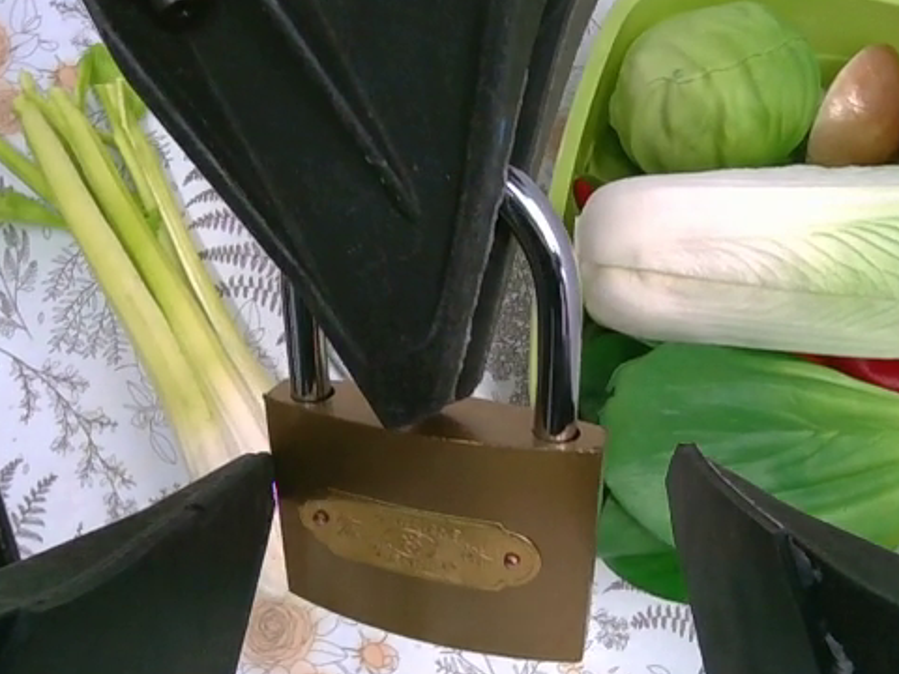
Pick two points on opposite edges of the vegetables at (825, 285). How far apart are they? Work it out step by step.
True size ≈ 7.0 cm
Edges: (825, 353), (827, 169)
Size in the image = √((827 - 825)² + (353 - 169)²) = 184 px
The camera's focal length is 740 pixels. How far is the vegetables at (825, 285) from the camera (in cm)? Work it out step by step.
Depth = focal length · true size / size in the image = 740 · 7.0 / 184 = 28.2 cm
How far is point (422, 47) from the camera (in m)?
0.10
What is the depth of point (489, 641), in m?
0.14
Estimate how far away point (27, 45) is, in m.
0.41
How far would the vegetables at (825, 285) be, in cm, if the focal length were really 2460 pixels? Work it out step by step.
Depth = focal length · true size / size in the image = 2460 · 7.0 / 184 = 93.6 cm
